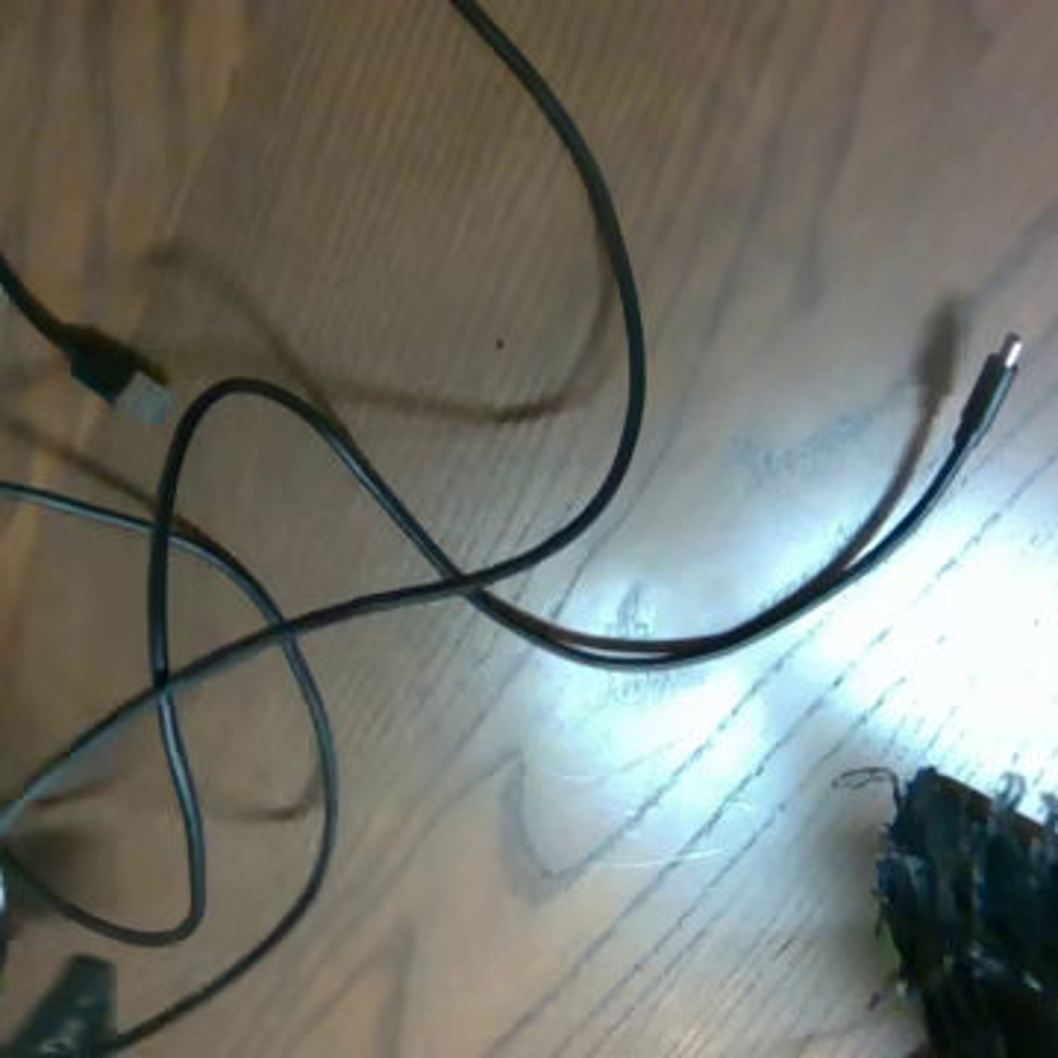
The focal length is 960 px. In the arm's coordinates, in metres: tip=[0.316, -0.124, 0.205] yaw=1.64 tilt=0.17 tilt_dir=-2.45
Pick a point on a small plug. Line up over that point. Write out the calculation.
Small plug: pixel (1003, 362)
Spot straight below the gripper: (465, 444)
Gap right in the picture ~ 0.151 m
Gap up in the picture ~ 0.029 m
Picture right, in the arm's axes = (cos(yaw), sin(yaw)) = (cos(1.64), sin(1.64)) = (-0.069, 0.998)
Picture up, in the arm's axes = (-sin(yaw), cos(yaw)) = (-0.998, -0.069)
Move = gap right * picture right + gap up * picture up = 0.151 * (-0.069, 0.998) + 0.029 * (-0.998, -0.069) = (-0.039, 0.149) m
New position = tip + move = (0.316, -0.124) + (-0.039, 0.149) = (0.277, 0.025) m
Distance to move = sqrt((-0.039)**2 + 0.149**2) = 0.154 m
Lined up before moving (within 0.02 m)? 0.154 >= 0.02, so no
